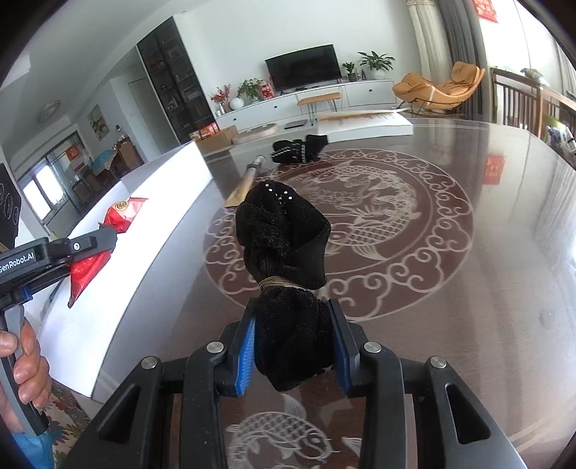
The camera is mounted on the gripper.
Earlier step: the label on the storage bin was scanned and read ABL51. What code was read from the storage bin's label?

The storage bin's label read ABL51.

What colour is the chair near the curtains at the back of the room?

The chair is tan brown.

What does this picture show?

A gripper holds a bundle of black material above a shiny dark surface with an ornate circular pattern, in a room with a chair, a screen and plants.

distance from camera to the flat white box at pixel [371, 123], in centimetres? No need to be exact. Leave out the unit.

41

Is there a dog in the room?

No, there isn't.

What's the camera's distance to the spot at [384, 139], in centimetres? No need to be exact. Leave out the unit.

39

